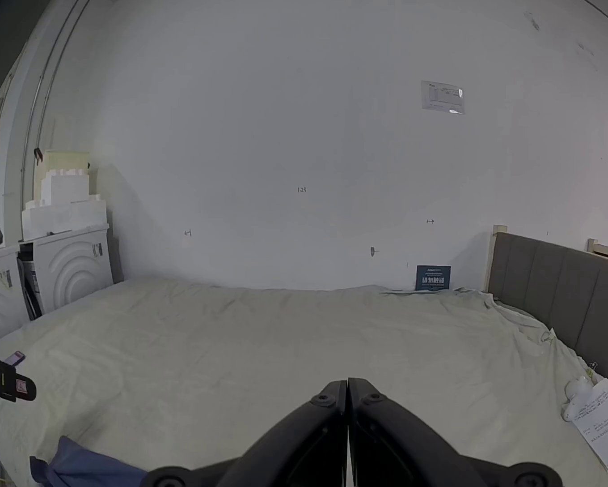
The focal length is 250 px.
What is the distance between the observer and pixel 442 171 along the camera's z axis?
1.063 meters

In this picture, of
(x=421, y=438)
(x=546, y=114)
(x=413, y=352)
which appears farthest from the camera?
(x=546, y=114)

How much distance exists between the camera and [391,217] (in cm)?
114.1

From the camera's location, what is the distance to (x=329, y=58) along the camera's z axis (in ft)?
3.556

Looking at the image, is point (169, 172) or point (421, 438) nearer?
point (421, 438)

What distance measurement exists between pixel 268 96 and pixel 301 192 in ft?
1.765

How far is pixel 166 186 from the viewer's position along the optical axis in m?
1.339

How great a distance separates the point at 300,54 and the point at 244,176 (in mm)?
705

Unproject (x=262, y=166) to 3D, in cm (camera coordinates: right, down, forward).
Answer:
(-21.0, -37.8, 122.1)

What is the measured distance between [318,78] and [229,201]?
0.756 metres

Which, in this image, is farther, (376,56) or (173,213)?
(173,213)

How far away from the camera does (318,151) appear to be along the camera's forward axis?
3.812 ft

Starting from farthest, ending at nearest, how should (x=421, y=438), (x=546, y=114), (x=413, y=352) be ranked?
(x=546, y=114)
(x=413, y=352)
(x=421, y=438)

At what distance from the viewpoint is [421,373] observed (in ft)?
1.593

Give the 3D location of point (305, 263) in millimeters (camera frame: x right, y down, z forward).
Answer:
(5, 99, 1245)

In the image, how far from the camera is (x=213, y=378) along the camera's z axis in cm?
51.7

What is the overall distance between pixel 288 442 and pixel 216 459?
408mm

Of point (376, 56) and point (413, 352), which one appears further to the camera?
point (376, 56)

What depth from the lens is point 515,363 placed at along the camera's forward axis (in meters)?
0.429

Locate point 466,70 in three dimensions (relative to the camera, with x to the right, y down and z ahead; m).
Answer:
(0.782, -0.950, 0.953)

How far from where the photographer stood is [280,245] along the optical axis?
4.122ft

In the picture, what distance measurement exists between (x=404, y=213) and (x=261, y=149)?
76.2 cm

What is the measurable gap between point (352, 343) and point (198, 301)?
70.0 cm
